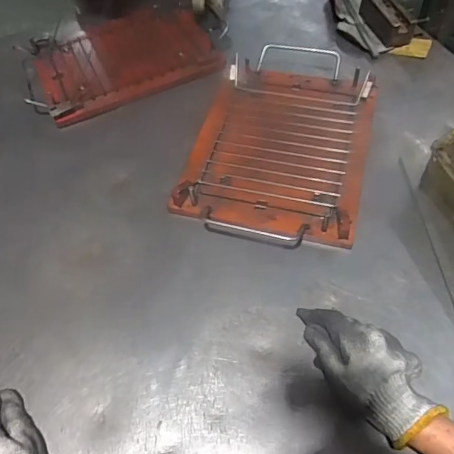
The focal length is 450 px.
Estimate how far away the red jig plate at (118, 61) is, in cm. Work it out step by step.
Edge pixels: (44, 93), (207, 33)
Real size ~ 31.0 cm
Size in pixels = sqrt((207 - 44)**2 + (93 - 33)**2) = 174 px
Distance from the camera = focal length * real size / size in pixels = 450 * 31.0 / 174 = 80.2 cm
